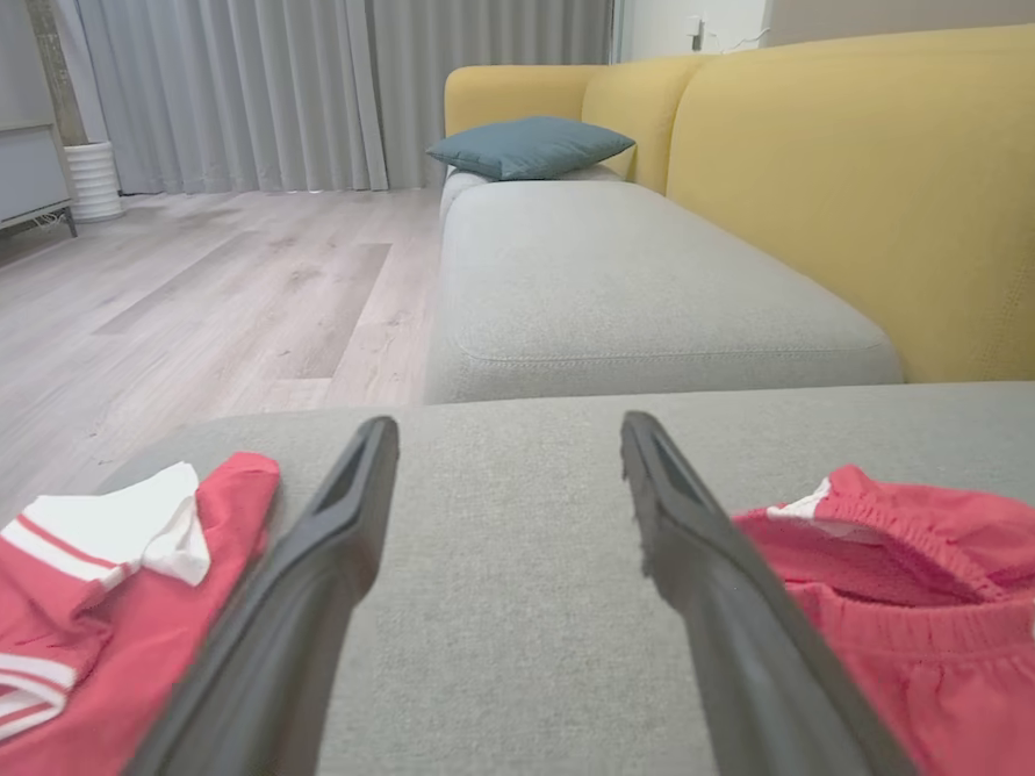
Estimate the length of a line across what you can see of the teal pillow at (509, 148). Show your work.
True size ≈ 66.3 cm
Edges: (426, 152), (633, 144)
Apparent size = √((633 - 426)² + (152 - 144)²) = 207 px
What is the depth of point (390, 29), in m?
3.272
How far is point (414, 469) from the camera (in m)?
0.376
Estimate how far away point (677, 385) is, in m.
0.630
